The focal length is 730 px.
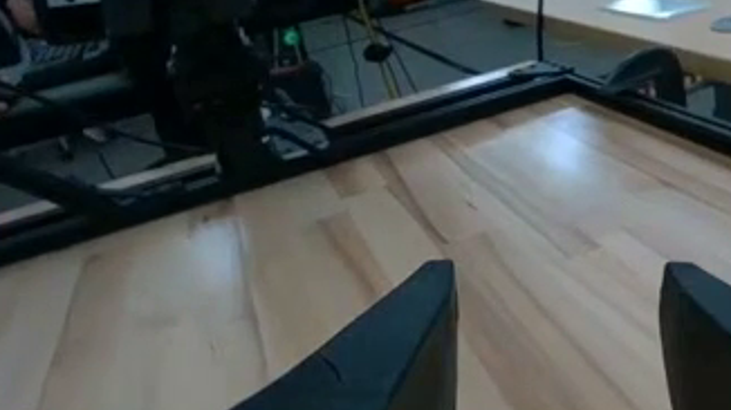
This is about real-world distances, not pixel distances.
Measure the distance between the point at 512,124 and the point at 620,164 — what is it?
0.177 metres

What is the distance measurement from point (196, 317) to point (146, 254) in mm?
149

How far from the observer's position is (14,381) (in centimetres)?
52.1

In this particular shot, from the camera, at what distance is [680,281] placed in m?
0.094

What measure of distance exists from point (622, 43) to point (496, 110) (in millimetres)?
192

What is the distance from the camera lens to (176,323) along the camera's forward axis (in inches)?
21.24

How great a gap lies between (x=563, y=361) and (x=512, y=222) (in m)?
0.177

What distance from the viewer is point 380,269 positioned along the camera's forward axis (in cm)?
53.3

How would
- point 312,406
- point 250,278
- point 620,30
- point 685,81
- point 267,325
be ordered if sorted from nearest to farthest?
point 312,406 < point 267,325 < point 250,278 < point 685,81 < point 620,30

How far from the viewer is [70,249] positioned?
0.723 meters

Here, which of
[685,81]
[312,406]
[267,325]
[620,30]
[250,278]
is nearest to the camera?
[312,406]

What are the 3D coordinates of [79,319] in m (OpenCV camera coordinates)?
(-0.208, 0.084, 0.583)

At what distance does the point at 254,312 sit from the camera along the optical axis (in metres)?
0.523

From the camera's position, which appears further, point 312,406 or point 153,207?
point 153,207

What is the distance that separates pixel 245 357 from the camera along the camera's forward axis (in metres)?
0.475

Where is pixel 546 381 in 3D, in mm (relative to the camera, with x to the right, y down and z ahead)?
(94, 92, 372)

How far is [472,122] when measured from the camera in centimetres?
78.4

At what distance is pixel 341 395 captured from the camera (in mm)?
68

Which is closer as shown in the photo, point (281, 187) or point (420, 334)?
point (420, 334)

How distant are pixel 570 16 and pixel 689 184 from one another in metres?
0.509

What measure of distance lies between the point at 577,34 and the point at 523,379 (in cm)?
67.3

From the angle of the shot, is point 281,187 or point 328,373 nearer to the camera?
point 328,373

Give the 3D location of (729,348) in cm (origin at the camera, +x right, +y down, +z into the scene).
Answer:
(4.0, 1.6, 7.7)
